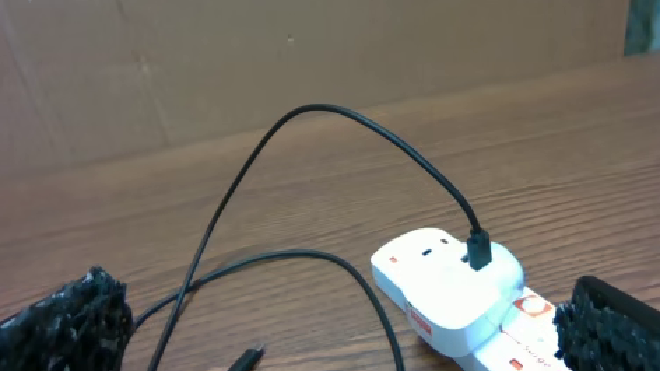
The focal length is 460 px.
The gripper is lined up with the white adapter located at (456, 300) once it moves 6 cm right and 12 cm down.
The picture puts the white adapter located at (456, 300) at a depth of 25 cm.
